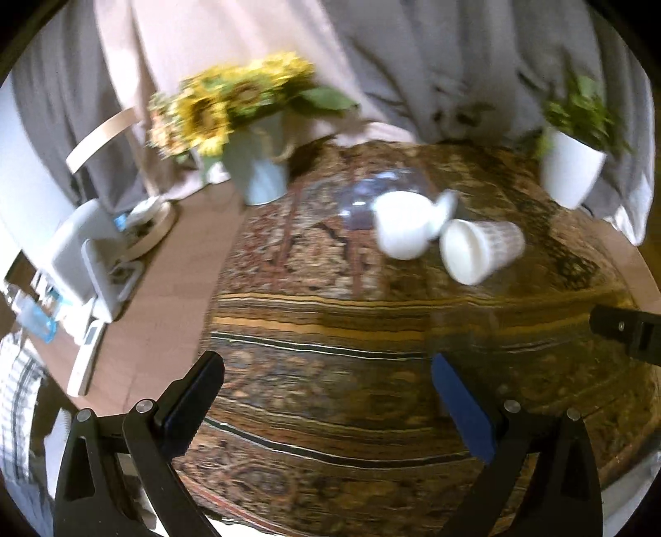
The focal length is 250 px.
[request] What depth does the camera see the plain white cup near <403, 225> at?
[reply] Roughly 10.3 inches.
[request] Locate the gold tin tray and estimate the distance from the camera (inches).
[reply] I can't spot any gold tin tray.
